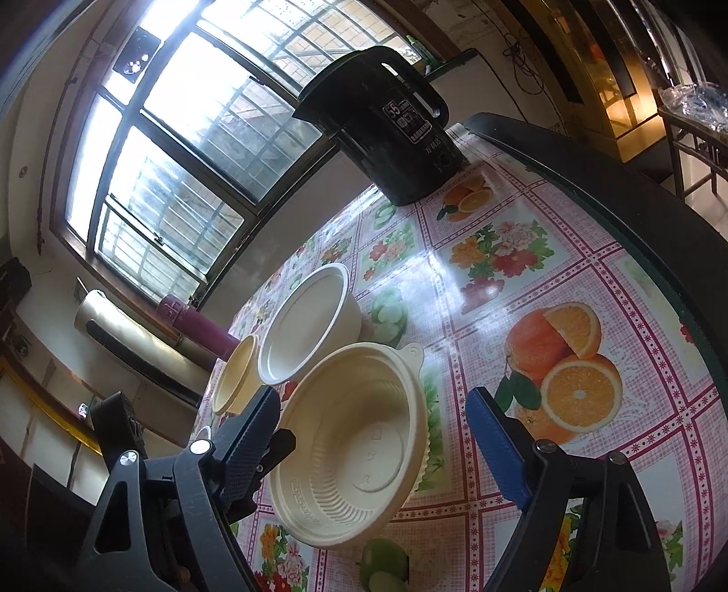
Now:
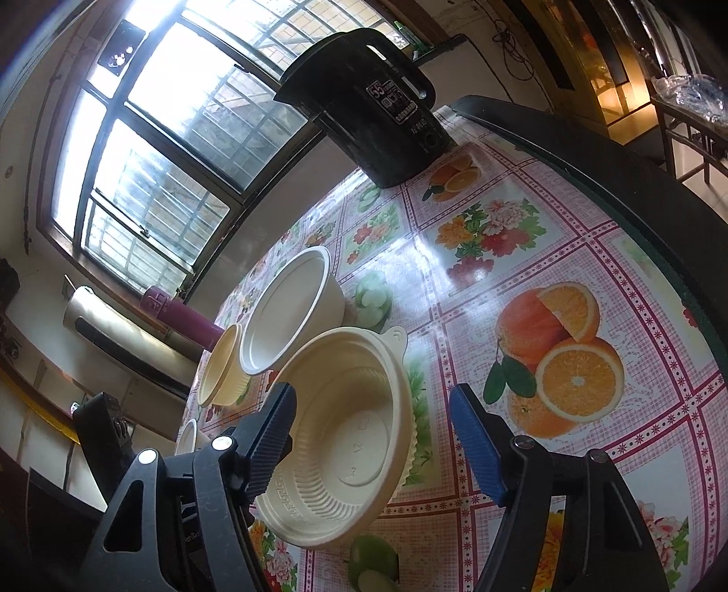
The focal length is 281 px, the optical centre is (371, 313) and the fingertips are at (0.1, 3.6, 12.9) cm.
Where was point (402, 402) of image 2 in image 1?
[418, 413]
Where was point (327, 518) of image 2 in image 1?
[341, 522]
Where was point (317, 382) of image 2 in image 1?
[334, 394]
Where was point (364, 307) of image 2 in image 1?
[380, 322]
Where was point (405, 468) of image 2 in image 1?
[419, 475]
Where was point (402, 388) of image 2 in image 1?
[419, 400]
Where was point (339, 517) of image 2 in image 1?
[352, 521]
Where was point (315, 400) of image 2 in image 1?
[331, 411]
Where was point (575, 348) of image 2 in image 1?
[578, 364]
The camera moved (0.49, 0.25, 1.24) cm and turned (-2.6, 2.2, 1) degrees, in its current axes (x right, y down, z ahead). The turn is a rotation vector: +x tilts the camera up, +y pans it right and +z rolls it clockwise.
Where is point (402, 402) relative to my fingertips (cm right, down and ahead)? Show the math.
Same point in image 1: (418, 413)
Lens distortion: small
Without the rotation = (418, 413) rotated by (2.6, -2.2, -1) degrees = (408, 398)
Disparity in x = 408 − 402 = 6 px, too small to triangulate
Depth by eye ≈ 12.5 cm
Right of the camera = (x − centre x) × depth / focal length = (402 − 371) × 12.5 / 281 = 1.4 cm
Down from the camera = (y − centre y) × depth / focal length = (402 − 313) × 12.5 / 281 = 4.0 cm
From the fingertips = (right, down, depth) − fingertips = (1.4, 4.0, 12.5) − (0.1, 3.6, 12.9) = (1.3, 0.4, -0.4) cm
If I closed now, would that point be between the fingertips? yes
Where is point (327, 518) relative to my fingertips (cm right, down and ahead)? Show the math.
Same point in image 1: (341, 522)
Lens distortion: too large to triangulate
Depth by eye ≈ 14.5 cm
Right of the camera ≈ -2.9 cm
Down from the camera ≈ 13.3 cm
From the fingertips = (right, down, depth) − fingertips = (-2.9, 13.3, 14.5) − (0.1, 3.6, 12.9) = (-3.0, 9.7, 1.6) cm
If I closed now, would that point be between the fingertips? no
